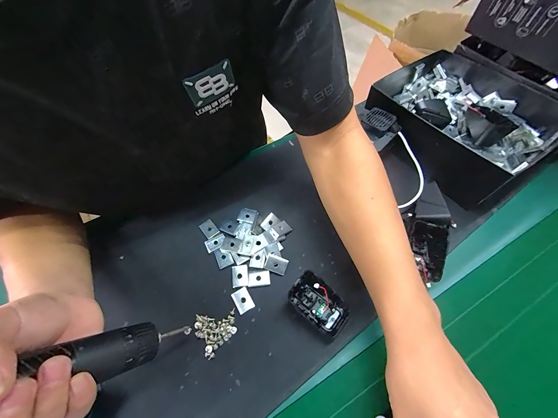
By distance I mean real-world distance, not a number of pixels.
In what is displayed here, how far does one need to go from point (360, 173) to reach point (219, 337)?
0.243 m

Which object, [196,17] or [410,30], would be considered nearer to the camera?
[196,17]

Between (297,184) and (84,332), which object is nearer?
(84,332)

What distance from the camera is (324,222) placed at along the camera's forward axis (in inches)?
13.90

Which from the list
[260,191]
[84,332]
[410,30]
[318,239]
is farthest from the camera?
[410,30]

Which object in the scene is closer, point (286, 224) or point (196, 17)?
point (196, 17)

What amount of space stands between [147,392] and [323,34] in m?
0.388

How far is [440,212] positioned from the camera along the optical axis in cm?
30.9

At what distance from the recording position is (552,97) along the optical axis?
13.94 inches

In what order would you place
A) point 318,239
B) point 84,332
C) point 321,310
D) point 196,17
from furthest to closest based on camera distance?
point 318,239 → point 321,310 → point 84,332 → point 196,17

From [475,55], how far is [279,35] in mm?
401

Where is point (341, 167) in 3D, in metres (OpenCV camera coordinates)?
(0.068, -0.045, 0.260)

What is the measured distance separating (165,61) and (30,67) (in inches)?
3.17

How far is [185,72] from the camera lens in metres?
0.195

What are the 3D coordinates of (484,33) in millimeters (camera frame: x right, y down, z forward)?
(319, -273, 373)

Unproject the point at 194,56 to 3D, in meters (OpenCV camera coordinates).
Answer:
(-0.067, -0.121, 0.190)

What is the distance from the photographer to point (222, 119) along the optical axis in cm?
26.7

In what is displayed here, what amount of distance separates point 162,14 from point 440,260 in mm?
368

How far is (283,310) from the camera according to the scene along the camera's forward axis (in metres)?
0.295

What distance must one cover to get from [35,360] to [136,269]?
0.601ft

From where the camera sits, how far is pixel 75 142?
199 millimetres

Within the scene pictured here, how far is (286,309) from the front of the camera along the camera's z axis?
0.295 m

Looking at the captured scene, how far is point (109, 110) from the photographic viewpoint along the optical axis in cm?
19.3
